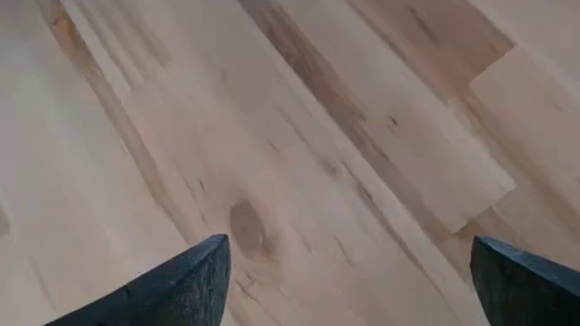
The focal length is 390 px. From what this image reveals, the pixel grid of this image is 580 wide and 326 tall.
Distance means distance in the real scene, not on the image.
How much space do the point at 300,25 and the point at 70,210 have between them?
163 mm

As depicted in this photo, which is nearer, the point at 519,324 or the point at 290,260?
the point at 519,324

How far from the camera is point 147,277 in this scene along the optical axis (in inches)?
3.17

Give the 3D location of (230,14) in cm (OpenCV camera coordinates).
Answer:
(-3.3, -8.3, 22.6)

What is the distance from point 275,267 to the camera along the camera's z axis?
18.2cm

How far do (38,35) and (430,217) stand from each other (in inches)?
10.53

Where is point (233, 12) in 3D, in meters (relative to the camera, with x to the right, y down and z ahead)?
(-0.031, -0.084, 0.226)

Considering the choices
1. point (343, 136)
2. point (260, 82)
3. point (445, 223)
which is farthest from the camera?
point (260, 82)

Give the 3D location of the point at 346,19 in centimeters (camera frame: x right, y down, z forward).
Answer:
(3.0, -7.4, 20.3)

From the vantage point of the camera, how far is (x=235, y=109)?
21.0 cm

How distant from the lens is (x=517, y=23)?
0.18 m

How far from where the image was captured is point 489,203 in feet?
0.53

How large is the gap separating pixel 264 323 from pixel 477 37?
0.17 metres

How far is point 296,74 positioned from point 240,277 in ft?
0.34

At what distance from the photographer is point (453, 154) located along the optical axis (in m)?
0.17

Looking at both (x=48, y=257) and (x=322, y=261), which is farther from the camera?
(x=48, y=257)

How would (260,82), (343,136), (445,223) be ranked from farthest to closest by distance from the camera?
(260,82) > (343,136) > (445,223)

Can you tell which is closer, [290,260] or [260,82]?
[290,260]

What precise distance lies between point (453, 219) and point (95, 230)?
18.5 centimetres

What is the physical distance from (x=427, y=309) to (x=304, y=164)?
86 millimetres

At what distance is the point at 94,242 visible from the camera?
0.707 feet

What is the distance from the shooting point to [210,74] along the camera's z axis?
0.22 metres

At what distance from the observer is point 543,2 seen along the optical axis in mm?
175
